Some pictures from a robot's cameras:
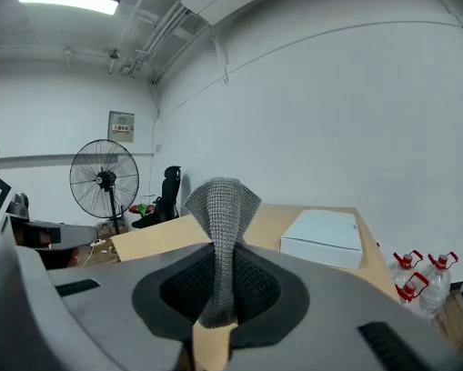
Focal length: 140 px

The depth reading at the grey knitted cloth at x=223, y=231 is 3.7 inches.
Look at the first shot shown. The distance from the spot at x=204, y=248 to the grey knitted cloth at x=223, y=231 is 0.7 inches.
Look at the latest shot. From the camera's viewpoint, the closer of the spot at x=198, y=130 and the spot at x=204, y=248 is the spot at x=204, y=248.
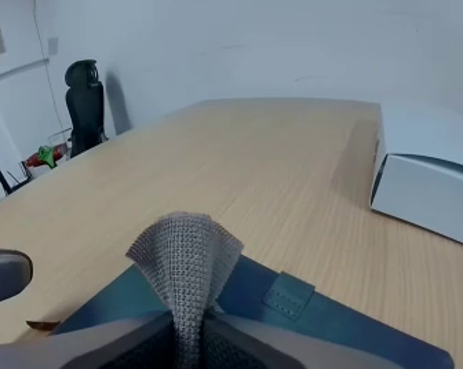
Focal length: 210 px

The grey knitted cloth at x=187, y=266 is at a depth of 3.6 inches.
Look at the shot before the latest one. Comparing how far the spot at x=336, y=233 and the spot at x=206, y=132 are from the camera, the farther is the spot at x=206, y=132.
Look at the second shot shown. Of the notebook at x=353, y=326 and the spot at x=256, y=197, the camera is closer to the notebook at x=353, y=326.
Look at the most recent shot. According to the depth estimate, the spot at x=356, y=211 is 7.8 inches from the camera.
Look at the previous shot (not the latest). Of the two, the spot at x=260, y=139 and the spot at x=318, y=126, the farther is the spot at x=260, y=139.
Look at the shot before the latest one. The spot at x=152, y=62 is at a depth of 65.2 inches.
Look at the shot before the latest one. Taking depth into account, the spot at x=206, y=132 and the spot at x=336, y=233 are 60.4 inches apart.
